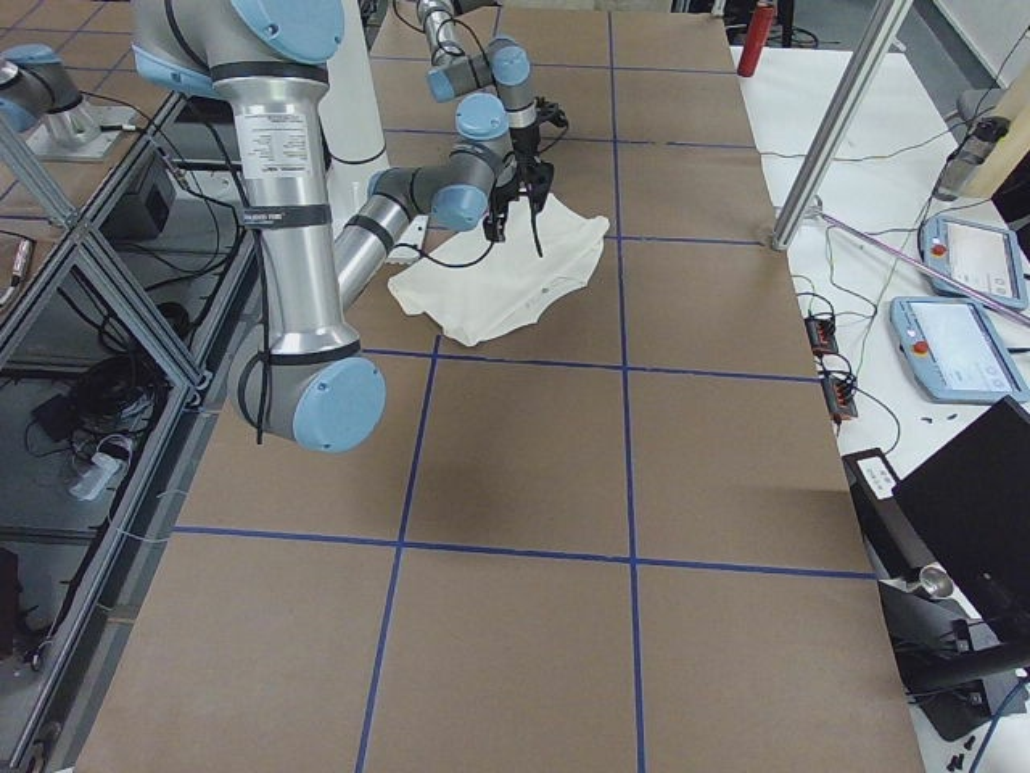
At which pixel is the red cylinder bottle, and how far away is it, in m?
(750, 55), 2.050 m
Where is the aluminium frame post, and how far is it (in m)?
(884, 26), 1.020 m
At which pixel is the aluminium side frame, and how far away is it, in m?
(113, 305), 1.724 m
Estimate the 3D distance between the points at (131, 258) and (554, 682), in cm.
241.5
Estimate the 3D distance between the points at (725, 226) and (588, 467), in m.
0.777
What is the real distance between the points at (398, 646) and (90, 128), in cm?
171.9
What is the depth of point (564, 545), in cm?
101.8
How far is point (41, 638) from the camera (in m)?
1.593
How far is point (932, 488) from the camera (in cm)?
93.4
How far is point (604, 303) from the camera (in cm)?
134.2
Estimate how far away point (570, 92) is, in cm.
184.8
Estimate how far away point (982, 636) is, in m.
0.974
